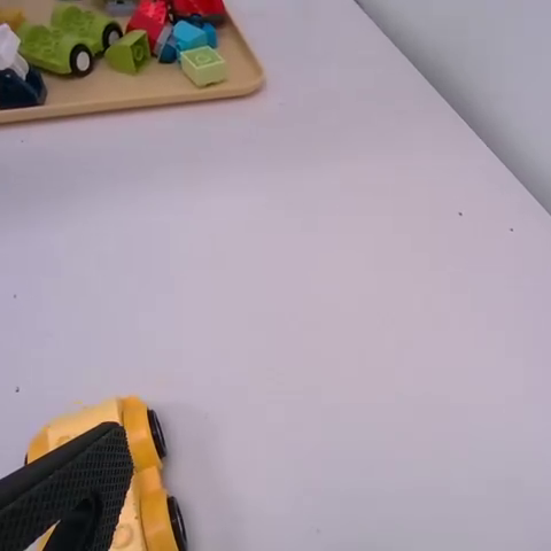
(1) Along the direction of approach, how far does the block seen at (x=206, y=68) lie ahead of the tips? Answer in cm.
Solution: 41.2 cm
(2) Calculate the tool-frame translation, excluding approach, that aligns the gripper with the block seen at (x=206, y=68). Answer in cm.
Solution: 13.5 cm to the left; 6.9 cm up
